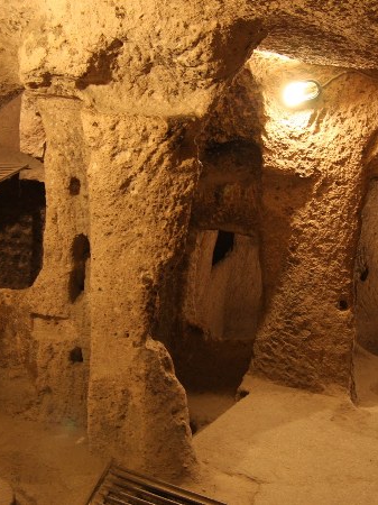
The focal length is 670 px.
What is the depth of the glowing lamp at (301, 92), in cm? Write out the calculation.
Edges: (281, 94), (320, 92)
Real size ≈ 26.2 cm
Size in pixels = √((320 - 281)² + (94 - 92)²) = 39 px
Depth = focal length · real size / size in pixels = 670 · 26.2 / 39 = 450.1 cm
